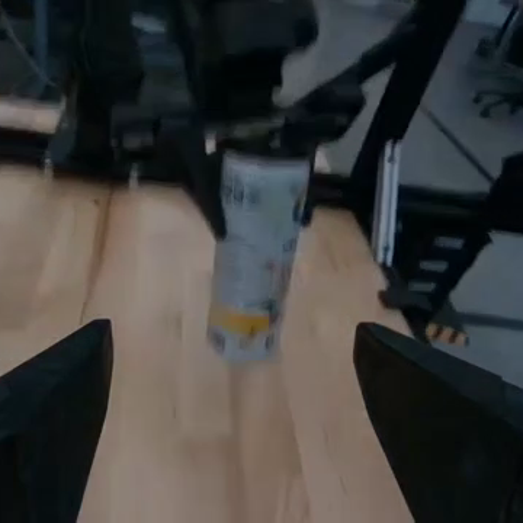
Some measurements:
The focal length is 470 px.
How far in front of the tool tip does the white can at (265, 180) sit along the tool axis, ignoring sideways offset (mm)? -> It's 195 mm.
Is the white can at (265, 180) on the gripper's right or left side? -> Hmm, right.
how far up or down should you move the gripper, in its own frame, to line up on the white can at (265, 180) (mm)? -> 6 mm up relative to the gripper axis.
